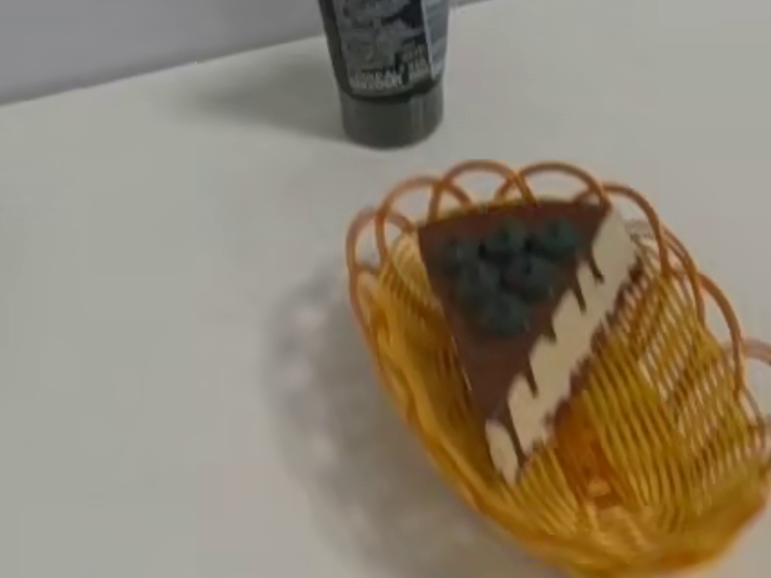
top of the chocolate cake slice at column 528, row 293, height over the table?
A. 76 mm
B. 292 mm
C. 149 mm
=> A. 76 mm
